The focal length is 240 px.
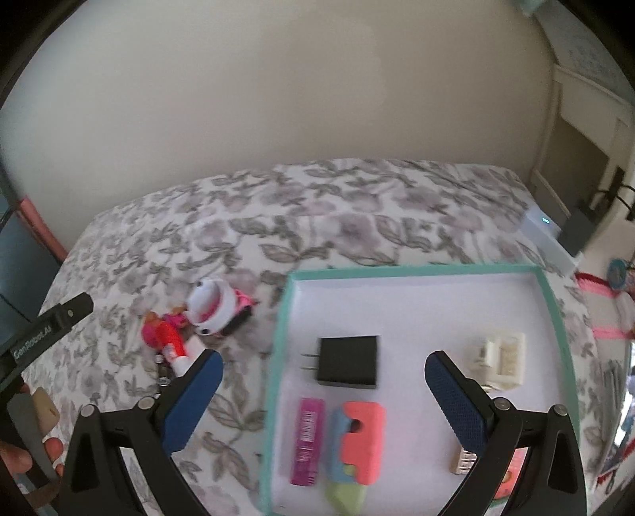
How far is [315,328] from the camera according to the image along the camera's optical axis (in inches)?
9.29

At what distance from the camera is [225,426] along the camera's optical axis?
191 millimetres

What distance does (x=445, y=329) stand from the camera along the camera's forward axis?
8.34 inches

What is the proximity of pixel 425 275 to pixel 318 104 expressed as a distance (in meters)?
0.37

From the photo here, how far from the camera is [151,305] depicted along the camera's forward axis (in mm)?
290

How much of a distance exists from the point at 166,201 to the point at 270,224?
0.34 meters

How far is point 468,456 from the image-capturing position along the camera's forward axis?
0.427 ft

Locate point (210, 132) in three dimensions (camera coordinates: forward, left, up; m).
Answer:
(0.419, 0.242, 0.320)

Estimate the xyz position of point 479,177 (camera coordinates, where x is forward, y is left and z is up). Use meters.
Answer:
(0.348, -0.287, 0.187)

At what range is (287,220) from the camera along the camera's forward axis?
12.51 inches

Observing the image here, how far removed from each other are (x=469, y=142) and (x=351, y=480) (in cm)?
56.2

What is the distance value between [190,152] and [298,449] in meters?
0.60

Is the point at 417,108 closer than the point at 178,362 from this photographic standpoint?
No

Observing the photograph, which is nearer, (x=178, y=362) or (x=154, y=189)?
(x=178, y=362)

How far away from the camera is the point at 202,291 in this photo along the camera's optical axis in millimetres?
236

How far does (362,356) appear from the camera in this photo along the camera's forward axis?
7.23 inches

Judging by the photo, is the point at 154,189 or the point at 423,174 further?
the point at 154,189
